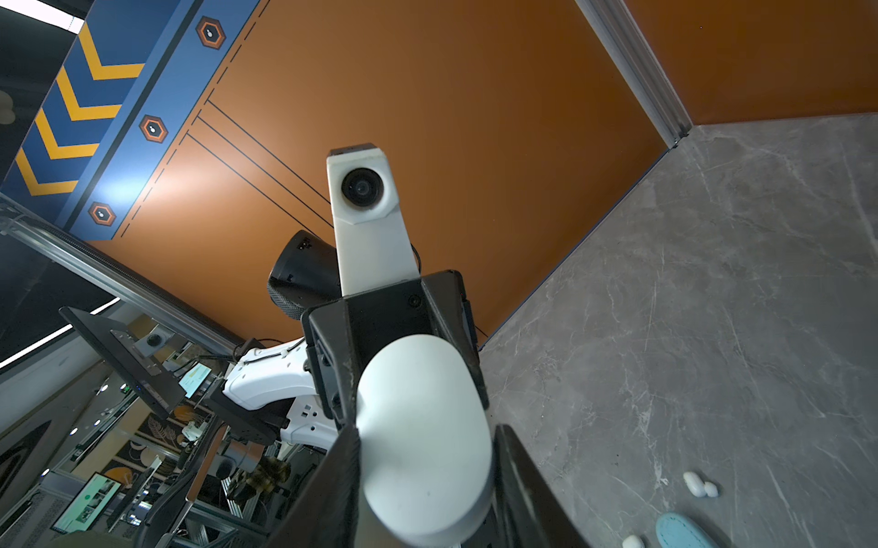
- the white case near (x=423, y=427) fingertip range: 1.0 cm
